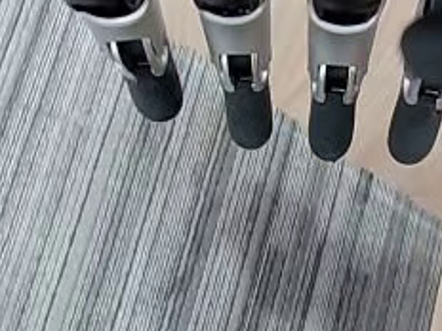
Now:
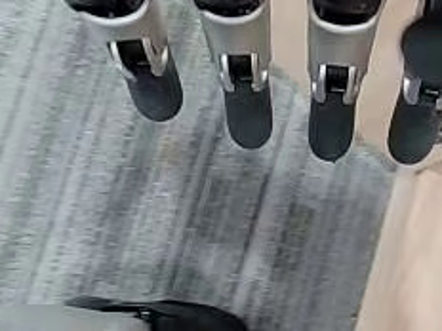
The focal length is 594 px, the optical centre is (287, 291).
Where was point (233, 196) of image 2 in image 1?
[289, 266]
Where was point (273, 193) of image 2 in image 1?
[328, 260]
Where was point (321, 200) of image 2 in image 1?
[375, 265]
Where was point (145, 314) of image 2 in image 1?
out of view
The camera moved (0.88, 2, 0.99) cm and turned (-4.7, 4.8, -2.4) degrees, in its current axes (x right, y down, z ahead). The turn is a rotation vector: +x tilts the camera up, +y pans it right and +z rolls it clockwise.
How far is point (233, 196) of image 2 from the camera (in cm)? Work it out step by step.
Match in image 1: (289, 266)
Lens distortion: small
With the camera's turn undone = (289, 266) rotated by (4.7, -4.8, 2.4) degrees = (241, 216)
Shift in y = 216 - 196 = 20 px
Pixels from centre = 216 - 291 = -75 px
Depth = (focal length * move down - pixels from centre * move ahead) / shift = (594 * 2 - (-75) * 0.99) / 20 = (1188 - (-74.25)) / 20 = 1262.25 / 20 = 63.1 cm
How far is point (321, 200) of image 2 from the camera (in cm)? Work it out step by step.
Match in image 1: (375, 265)
Lens distortion: small
With the camera's turn undone = (375, 265) rotated by (4.7, -4.8, 2.4) degrees = (327, 219)
Shift in y = 219 - 200 = 19 px
Pixels from centre = 219 - 291 = -72 px
Depth = (focal length * move down - pixels from centre * move ahead) / shift = (594 * 2 - (-72) * 0.99) / 19 = (1188 - (-71.28)) / 19 = 1259.28 / 19 = 66.3 cm
